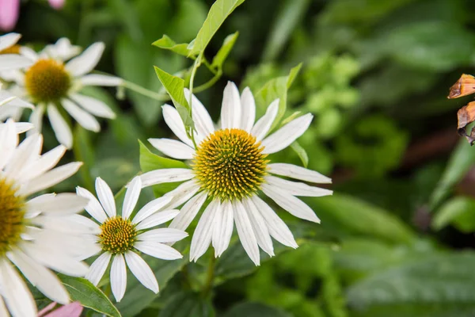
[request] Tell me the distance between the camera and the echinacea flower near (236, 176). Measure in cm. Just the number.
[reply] 34.3
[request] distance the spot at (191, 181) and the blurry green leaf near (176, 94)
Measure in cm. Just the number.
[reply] 4.5
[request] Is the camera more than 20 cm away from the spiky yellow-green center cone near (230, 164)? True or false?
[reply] true
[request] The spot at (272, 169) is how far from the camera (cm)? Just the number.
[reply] 34.4
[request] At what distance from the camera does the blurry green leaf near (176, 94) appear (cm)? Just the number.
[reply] 31.5
